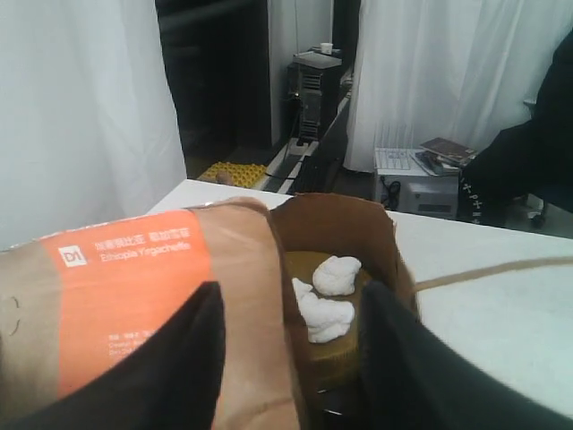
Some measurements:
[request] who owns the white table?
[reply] Can't tell from the photo who owns it.
[request] I need to know if pixel 141,410 is closer than 1 inch to the camera. (Y/N)
[reply] N.
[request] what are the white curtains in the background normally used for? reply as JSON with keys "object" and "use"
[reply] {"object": "white curtains", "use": "screening off an area or blocking light and views"}
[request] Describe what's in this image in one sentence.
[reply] A wrist-camera view with two dark gripper fingers at the bottom, facing an orange and brown package labelled Ethiopia Yirgacheffe and an open brown container holding crumpled white pieces on a white table, with white curtains and dark equipment behind.
